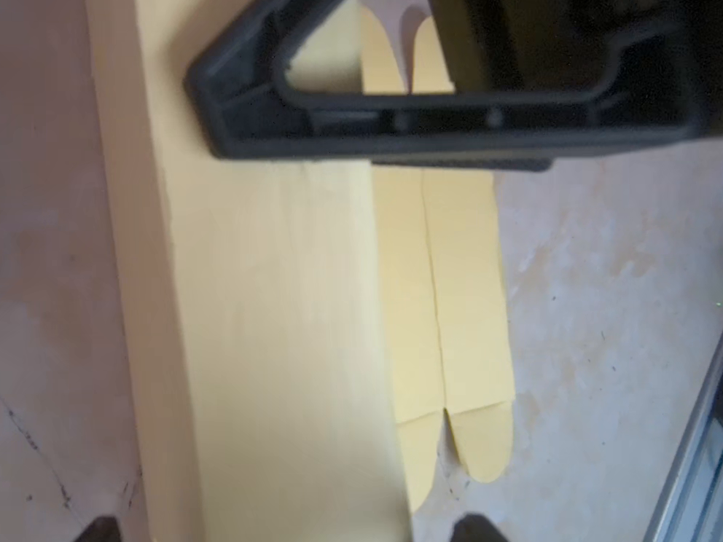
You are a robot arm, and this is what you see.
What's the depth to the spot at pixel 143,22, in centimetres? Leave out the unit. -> 7.4
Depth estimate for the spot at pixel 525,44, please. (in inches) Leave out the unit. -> 3.8
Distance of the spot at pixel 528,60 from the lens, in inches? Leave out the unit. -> 3.9
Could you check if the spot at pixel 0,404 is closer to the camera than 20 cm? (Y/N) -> Y.
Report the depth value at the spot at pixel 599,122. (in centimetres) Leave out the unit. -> 8.7
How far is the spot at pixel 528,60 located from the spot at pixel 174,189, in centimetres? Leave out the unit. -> 6.9
